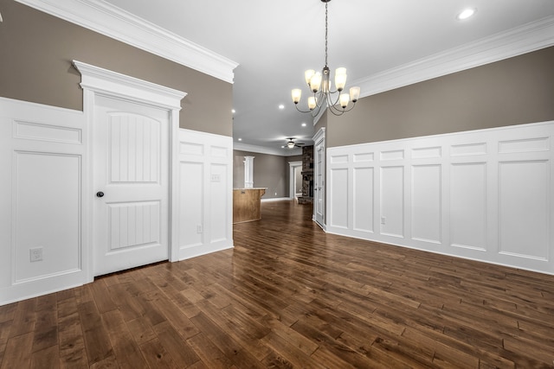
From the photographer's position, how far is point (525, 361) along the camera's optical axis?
1354 millimetres

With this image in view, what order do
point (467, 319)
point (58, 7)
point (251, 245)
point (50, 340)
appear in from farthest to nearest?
1. point (251, 245)
2. point (58, 7)
3. point (467, 319)
4. point (50, 340)

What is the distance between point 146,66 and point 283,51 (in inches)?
71.8

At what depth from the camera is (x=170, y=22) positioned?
2645 mm

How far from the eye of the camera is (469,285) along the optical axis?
92.7 inches

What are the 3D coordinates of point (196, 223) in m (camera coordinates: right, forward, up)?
(-1.16, 3.25, -0.56)

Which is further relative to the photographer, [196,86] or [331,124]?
[331,124]

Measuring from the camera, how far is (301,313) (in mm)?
1829

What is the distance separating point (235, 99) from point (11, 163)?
3.90 meters

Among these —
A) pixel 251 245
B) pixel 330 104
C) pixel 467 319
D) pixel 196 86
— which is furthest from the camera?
pixel 330 104

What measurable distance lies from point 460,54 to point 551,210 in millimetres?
2313

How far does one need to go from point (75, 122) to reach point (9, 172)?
2.23ft

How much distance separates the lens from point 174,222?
2.99 m

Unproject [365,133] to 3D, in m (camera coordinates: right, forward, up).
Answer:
(1.65, 4.19, 0.95)

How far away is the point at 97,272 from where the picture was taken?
8.15 ft

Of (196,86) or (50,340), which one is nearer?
(50,340)

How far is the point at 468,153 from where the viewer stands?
318 cm

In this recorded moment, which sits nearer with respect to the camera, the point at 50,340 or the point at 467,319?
the point at 50,340

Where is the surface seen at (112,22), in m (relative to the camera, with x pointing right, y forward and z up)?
(-1.81, 2.48, 1.79)

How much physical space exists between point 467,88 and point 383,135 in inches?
48.7

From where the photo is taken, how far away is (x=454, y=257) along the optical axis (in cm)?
320

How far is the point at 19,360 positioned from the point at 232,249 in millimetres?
2397

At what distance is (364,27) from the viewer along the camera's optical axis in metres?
2.72
